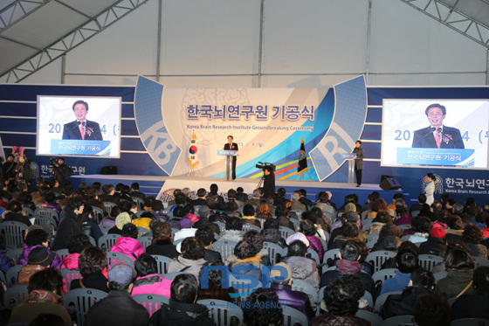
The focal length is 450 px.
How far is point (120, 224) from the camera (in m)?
5.430
